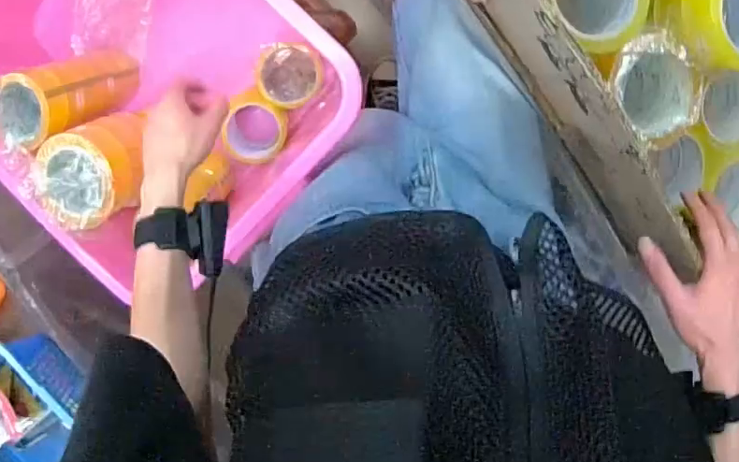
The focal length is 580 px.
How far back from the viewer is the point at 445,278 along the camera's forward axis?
37.6 centimetres

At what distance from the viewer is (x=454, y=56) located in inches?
22.71

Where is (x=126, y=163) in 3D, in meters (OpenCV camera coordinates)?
(-0.264, -0.069, 0.588)

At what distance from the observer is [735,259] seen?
40.6 cm

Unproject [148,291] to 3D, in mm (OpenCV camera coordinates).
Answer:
(-170, 50, 426)

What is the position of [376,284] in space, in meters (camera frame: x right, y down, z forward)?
(0.005, 0.036, 0.391)

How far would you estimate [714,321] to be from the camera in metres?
0.40

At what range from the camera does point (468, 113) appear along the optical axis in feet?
1.83

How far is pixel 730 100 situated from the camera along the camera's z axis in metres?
0.50

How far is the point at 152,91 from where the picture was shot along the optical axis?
2.708 feet

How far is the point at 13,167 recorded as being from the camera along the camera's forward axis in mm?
532

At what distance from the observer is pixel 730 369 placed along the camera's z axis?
1.251 ft
